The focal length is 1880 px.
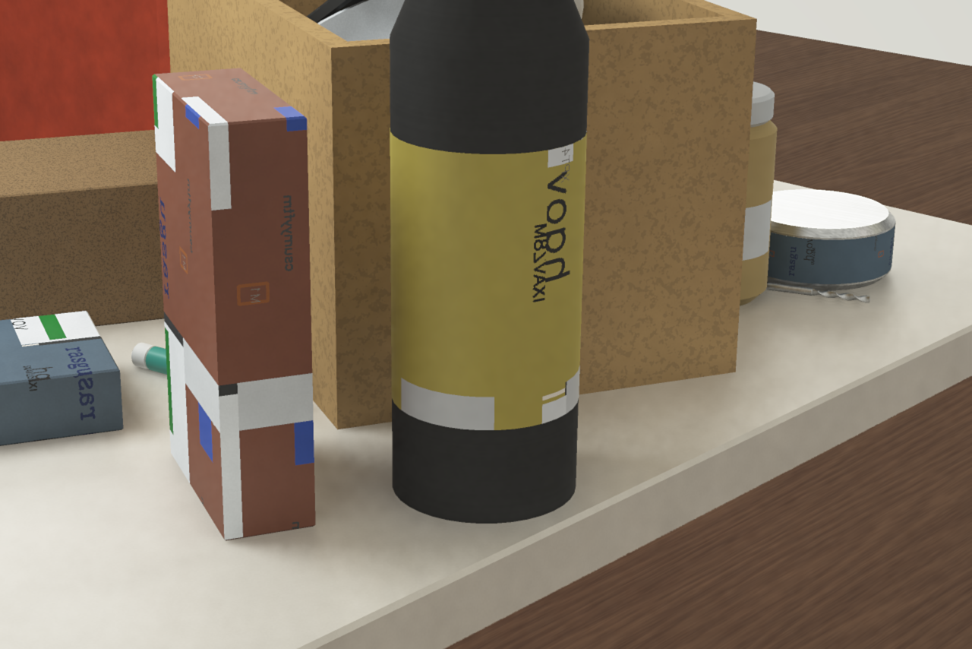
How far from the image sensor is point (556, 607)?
2.46 meters

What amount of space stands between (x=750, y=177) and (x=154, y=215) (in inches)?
11.92

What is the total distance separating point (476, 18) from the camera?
0.68 meters

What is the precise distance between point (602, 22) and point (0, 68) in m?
1.53

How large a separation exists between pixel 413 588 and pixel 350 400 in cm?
15.4

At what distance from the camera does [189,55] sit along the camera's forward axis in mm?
1008

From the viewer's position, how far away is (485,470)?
73.3 cm

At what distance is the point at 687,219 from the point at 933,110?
4483 mm

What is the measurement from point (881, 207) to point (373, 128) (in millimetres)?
369

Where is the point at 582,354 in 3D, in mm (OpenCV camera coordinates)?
(44, 14, 864)

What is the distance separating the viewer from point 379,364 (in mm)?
826

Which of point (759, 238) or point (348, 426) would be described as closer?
point (348, 426)

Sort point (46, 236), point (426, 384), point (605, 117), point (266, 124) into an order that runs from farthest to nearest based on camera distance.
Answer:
point (46, 236)
point (605, 117)
point (426, 384)
point (266, 124)

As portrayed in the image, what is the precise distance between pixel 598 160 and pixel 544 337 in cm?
13.9

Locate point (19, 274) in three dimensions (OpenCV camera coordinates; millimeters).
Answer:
(-230, -25, 926)

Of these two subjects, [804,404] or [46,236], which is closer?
[804,404]

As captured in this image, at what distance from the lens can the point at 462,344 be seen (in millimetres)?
717

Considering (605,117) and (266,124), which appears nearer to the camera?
(266,124)

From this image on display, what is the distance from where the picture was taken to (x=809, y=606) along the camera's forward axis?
8.123ft

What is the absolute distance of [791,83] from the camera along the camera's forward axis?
5.47 metres

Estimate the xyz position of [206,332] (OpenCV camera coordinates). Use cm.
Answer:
(-10.5, 0.3, 70.9)

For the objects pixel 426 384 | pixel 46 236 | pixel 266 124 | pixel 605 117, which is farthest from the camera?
pixel 46 236

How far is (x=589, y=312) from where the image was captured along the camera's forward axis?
85.8cm
